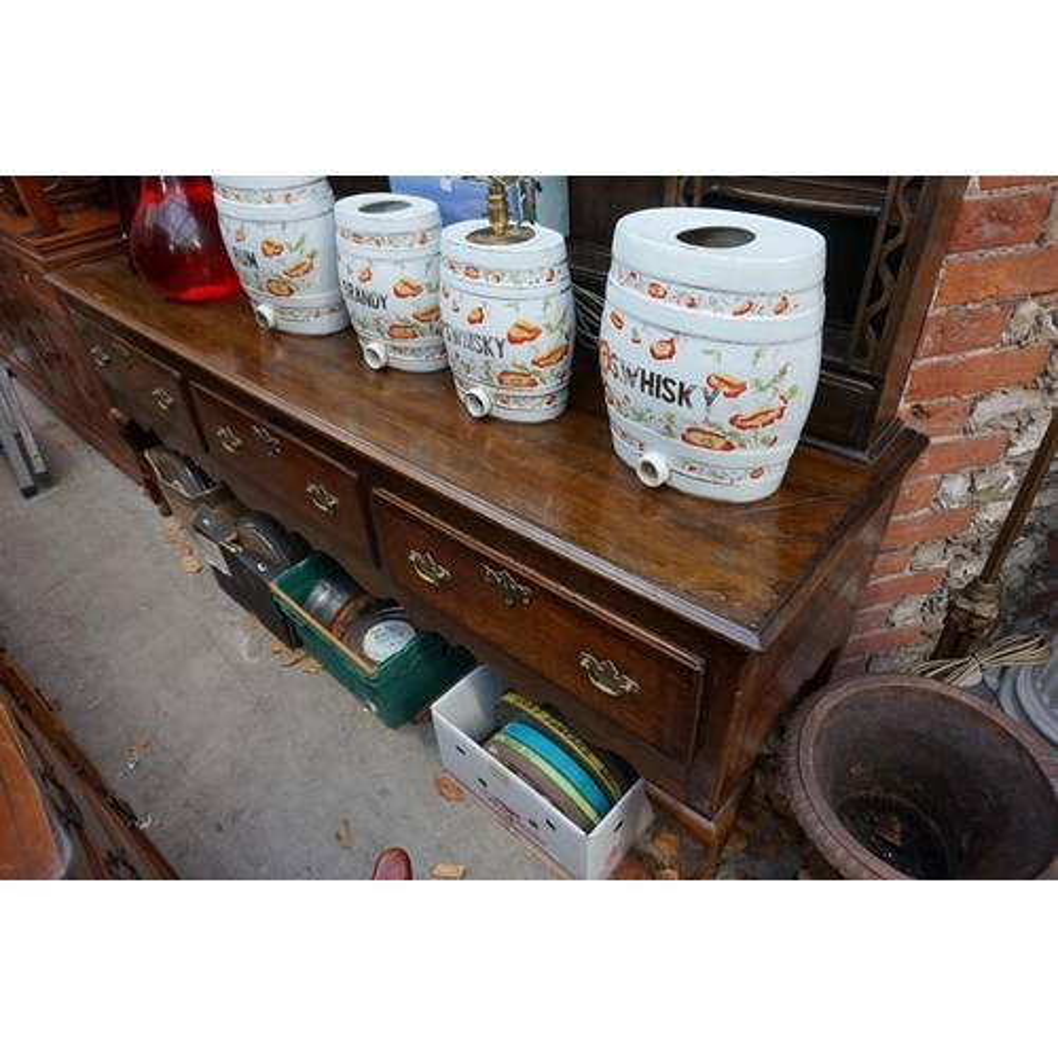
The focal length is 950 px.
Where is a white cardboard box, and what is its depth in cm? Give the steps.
Pixel: (519, 794)
Edges: (434, 703), (616, 864)
Span in the image = √((616 - 434)² + (864 - 703)²) = 243 px
True span ≈ 37.2 cm
Distance from the camera = focal length × true span / span in the image = 950 × 37.2 / 243 = 145.4 cm
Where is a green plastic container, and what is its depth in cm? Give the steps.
Pixel: (390, 673)
Edges: (269, 585), (436, 697)
Span in the image = √((436 - 269)² + (697 - 585)²) = 201 px
True span ≈ 35.5 cm
Distance from the camera = focal length × true span / span in the image = 950 × 35.5 / 201 = 167.8 cm
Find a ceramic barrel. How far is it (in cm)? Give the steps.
Pixel: (712, 348)
Edges: (705, 496), (716, 210)
Span in the image = √((716 - 705)² + (496 - 210)²) = 286 px
True span ≈ 30.3 cm
Distance from the camera = focal length × true span / span in the image = 950 × 30.3 / 286 = 100.6 cm
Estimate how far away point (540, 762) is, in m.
1.396
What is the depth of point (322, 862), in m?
1.522
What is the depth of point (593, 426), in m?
1.238
